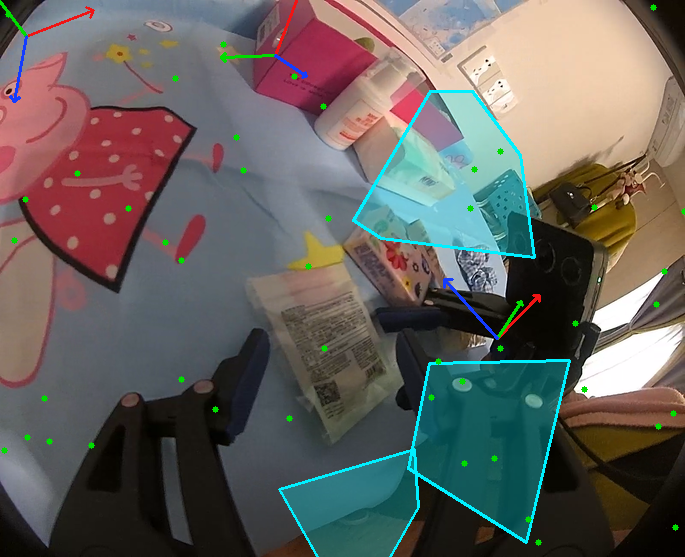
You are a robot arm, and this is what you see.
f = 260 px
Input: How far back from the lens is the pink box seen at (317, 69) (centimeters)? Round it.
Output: 19 cm
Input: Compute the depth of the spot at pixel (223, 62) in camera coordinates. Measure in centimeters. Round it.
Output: 19 cm
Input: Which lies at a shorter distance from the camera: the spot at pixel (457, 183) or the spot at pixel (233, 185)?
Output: The spot at pixel (233, 185)
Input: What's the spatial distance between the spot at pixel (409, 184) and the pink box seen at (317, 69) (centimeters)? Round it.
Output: 15 cm
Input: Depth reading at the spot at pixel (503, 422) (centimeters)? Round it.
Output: 6 cm
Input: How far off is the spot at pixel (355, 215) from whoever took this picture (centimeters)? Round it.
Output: 22 cm
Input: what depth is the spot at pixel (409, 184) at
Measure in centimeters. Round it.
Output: 26 cm
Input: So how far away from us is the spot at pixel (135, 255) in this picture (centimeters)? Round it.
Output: 9 cm
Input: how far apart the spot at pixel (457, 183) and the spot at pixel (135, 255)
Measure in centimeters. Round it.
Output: 60 cm
